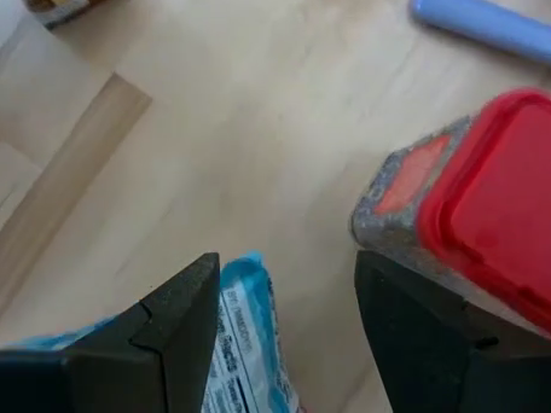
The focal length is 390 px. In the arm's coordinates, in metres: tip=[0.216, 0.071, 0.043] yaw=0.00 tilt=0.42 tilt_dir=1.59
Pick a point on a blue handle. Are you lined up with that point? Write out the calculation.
Blue handle: at (444, 6)
Spot straight below the gripper: (278, 253)
Gap right in the picture ~ 0.072 m
Gap up in the picture ~ 0.105 m
Picture right, in the arm's axes = (cos(yaw), sin(yaw)) = (cos(0.00), sin(0.00)) = (1.000, 0.000)
Picture up, in the arm's axes = (-sin(yaw), cos(yaw)) = (0.000, 1.000)
Move = gap right * picture right + gap up * picture up = 0.072 * (1.000, 0.000) + 0.105 * (0.000, 1.000) = (0.072, 0.105) m
Goal = tip + move = (0.216, 0.071) + (0.072, 0.105) = (0.288, 0.176) m
Distance to move = sqrt(0.072**2 + 0.105**2) = 0.127 m
Lined up (within 0.02 m)? 0.127 >= 0.02, so no
